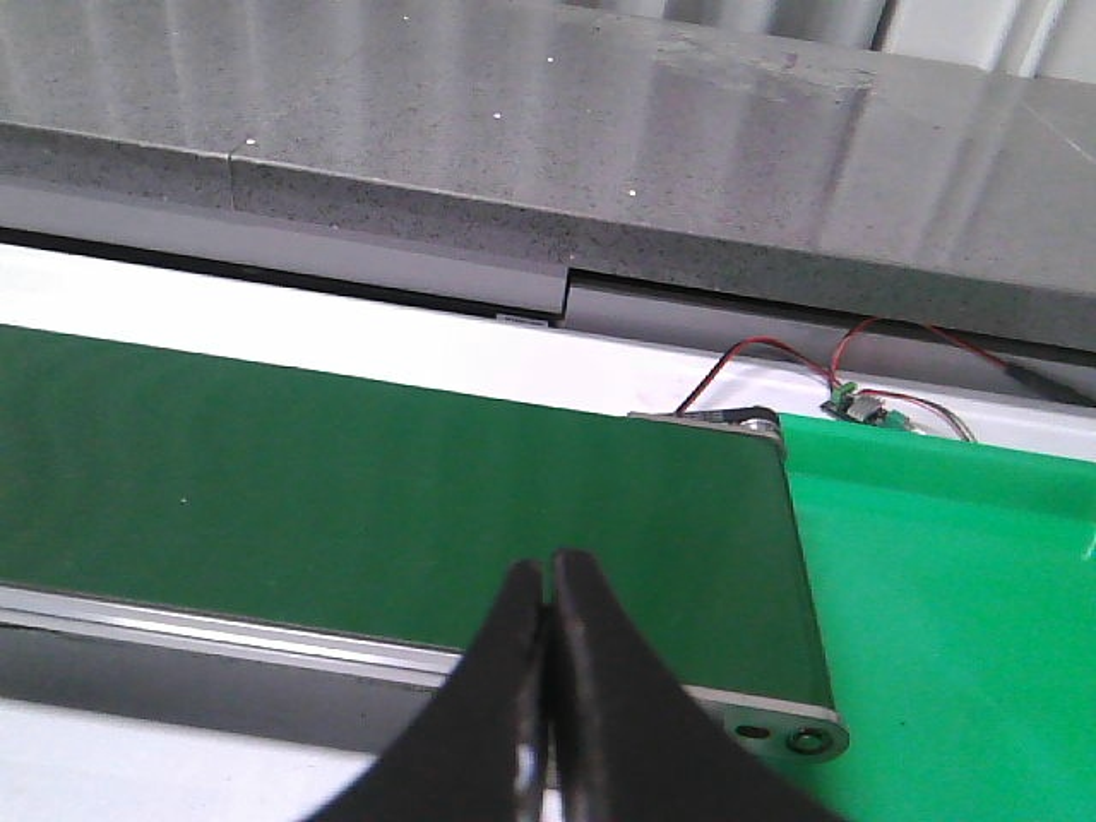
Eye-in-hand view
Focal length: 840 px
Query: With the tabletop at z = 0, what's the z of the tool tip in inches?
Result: 8.8 inches
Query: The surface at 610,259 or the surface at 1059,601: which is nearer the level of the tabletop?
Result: the surface at 1059,601
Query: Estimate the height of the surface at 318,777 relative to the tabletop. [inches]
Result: 0.0 inches
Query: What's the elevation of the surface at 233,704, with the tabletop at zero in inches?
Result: 0.8 inches
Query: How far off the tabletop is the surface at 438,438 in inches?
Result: 2.6 inches
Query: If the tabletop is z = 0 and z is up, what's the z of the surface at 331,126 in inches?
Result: 3.7 inches
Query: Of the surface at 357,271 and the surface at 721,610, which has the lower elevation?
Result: the surface at 357,271
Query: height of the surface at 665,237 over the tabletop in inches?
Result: 3.4 inches
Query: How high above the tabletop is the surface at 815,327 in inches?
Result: 1.1 inches
